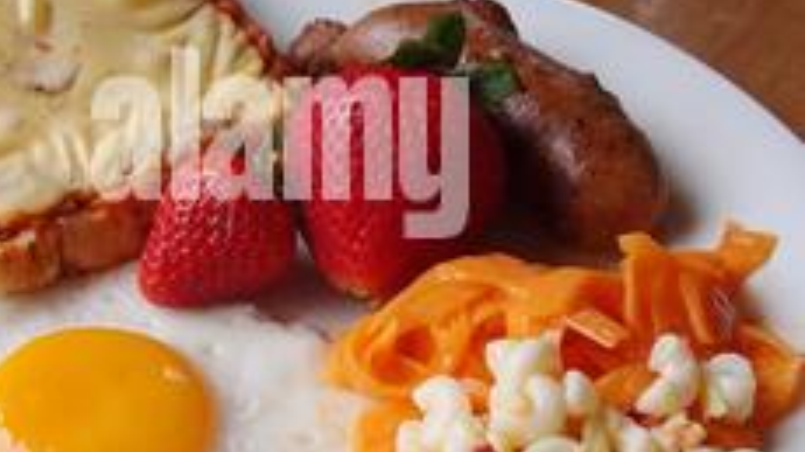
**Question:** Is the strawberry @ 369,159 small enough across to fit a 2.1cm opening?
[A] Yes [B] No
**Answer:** [B]

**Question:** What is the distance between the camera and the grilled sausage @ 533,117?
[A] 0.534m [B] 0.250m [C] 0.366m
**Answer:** [A]

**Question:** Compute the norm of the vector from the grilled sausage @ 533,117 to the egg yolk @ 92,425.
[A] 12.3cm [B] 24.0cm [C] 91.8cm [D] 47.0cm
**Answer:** [A]

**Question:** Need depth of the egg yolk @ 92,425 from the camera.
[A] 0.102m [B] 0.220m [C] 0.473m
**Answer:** [C]

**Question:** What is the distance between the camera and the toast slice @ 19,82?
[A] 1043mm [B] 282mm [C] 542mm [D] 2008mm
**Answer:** [C]

